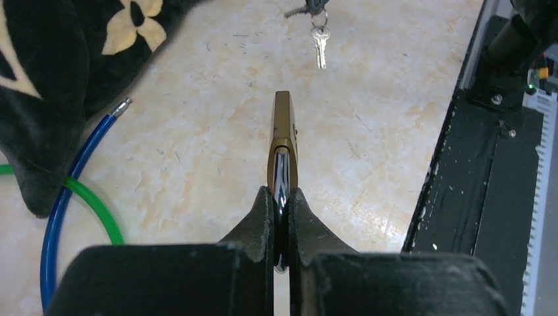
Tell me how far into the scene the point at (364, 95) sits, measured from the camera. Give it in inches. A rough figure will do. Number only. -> 16
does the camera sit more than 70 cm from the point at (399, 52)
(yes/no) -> no
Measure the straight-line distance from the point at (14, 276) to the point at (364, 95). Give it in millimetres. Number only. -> 462
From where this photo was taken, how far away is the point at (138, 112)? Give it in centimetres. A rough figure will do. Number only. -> 39
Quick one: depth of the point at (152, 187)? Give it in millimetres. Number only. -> 339
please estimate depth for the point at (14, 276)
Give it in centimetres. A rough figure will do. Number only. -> 29
